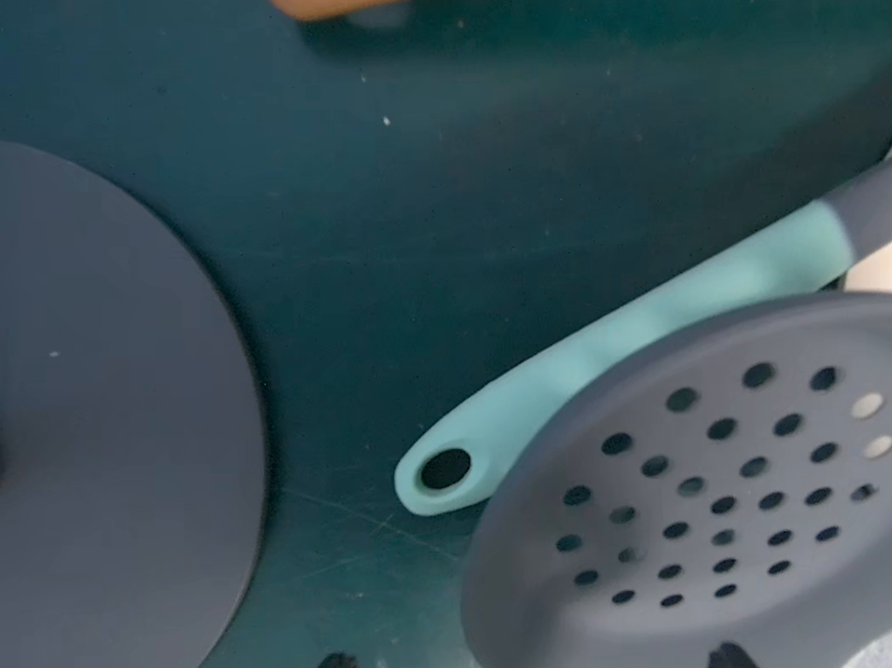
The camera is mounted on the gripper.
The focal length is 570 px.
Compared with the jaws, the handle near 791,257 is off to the right.
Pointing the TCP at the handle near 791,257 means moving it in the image up.
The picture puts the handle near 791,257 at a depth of 4.5 inches.
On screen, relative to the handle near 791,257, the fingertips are lower.
